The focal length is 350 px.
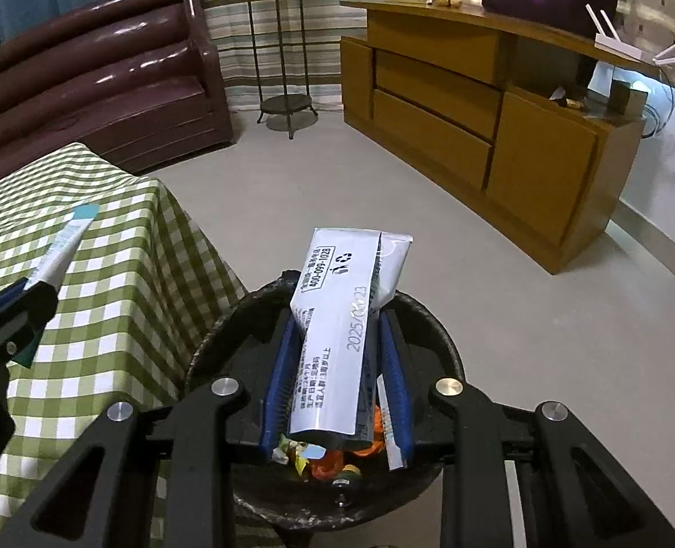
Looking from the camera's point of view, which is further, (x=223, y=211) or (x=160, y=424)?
(x=223, y=211)

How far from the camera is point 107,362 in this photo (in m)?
0.177

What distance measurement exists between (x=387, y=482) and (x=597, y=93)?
130.3 cm

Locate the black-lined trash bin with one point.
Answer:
(396, 489)

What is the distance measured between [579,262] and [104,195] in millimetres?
1262

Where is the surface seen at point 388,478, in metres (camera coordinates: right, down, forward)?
(0.043, 0.178, 0.265)

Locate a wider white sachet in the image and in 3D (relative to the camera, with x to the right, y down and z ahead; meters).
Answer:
(339, 323), at (0.001, 0.015, 0.106)

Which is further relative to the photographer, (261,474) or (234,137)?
(234,137)

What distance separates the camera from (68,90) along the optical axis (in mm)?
1362

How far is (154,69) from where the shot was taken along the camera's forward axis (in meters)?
1.531

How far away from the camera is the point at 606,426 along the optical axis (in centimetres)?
60.4

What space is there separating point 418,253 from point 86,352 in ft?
3.254

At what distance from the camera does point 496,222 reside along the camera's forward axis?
110.4 cm

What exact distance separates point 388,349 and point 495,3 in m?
1.596

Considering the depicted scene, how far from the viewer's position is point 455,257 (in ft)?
3.444

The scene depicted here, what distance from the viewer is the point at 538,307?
0.882 metres

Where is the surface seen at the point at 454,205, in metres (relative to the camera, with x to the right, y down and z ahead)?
(0.432, -0.247, 1.231)

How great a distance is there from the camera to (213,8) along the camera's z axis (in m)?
1.586

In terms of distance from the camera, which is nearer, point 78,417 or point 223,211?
point 78,417
